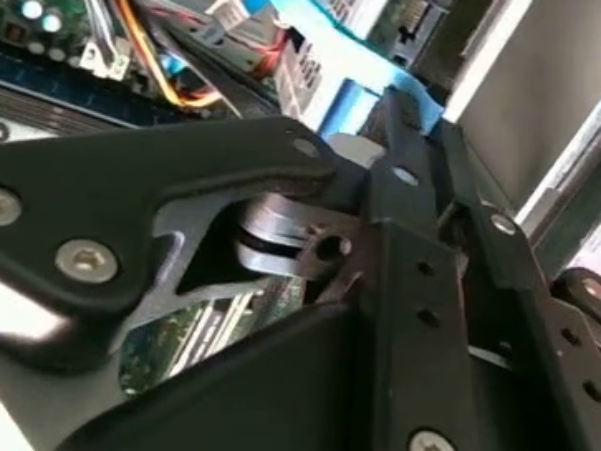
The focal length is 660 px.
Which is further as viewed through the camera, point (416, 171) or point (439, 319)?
point (416, 171)

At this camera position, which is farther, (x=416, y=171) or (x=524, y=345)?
(x=416, y=171)

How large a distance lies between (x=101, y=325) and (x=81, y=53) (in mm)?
272

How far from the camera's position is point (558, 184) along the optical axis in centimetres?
21.5

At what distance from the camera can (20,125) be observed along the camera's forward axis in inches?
13.36

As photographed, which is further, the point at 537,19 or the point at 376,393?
the point at 537,19

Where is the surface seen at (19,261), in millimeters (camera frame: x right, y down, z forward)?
(-29, 4, 70)

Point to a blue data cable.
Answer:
[315,37]

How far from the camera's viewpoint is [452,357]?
0.257 feet

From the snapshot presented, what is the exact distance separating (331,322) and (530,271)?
0.044 metres

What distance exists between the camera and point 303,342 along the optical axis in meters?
0.081

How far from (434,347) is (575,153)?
0.511 feet

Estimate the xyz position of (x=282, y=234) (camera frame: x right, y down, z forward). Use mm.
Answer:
(-3, 1, 114)

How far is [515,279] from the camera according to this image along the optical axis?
0.107 m

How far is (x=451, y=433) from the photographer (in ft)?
0.224

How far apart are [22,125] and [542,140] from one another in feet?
0.825

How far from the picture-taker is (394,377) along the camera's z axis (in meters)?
0.072

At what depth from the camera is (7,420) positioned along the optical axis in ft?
0.225
